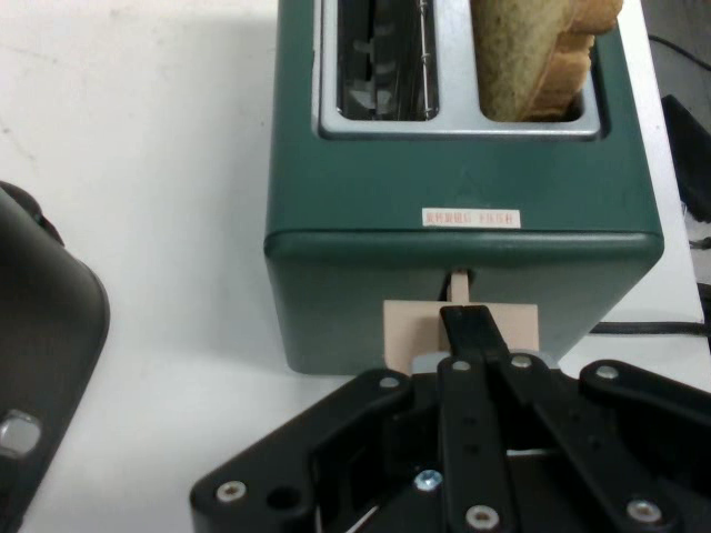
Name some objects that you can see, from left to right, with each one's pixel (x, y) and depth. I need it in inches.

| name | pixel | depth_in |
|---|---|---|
| green toaster | [389, 177] | 8.3 |
| bread slice | [533, 58] | 8.8 |

